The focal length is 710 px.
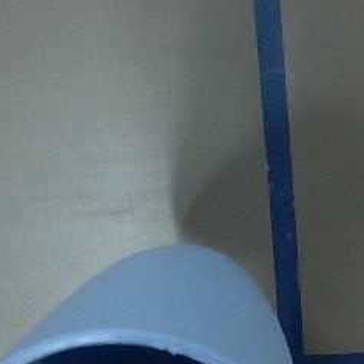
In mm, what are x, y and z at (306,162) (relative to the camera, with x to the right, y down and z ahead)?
(53, -8, 301)

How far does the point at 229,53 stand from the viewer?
29.9cm

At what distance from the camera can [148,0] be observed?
11.84 inches

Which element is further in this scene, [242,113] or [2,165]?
[2,165]

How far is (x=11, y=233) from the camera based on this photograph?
329mm

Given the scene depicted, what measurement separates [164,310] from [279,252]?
0.448 feet

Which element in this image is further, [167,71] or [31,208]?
[31,208]

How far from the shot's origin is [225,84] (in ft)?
0.988

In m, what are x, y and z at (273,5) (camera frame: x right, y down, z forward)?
(0.037, -0.072, 0.292)

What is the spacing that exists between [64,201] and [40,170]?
0.017m

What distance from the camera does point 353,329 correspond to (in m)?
0.309

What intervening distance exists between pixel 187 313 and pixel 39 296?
0.536 ft

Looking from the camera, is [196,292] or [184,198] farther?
[184,198]

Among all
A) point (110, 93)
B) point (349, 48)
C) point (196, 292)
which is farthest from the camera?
point (110, 93)

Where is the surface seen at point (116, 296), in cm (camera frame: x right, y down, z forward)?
(-1.8, 3.2, 19.7)

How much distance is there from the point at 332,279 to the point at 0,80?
0.167 meters

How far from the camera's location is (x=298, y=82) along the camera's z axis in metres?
0.296

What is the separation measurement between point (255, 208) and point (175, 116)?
0.172 feet

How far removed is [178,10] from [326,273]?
128 mm

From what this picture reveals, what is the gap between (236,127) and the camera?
303 mm

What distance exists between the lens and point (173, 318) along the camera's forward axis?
6.92 inches

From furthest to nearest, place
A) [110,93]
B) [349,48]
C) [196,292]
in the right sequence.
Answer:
[110,93] > [349,48] > [196,292]

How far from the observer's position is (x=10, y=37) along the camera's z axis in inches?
12.34
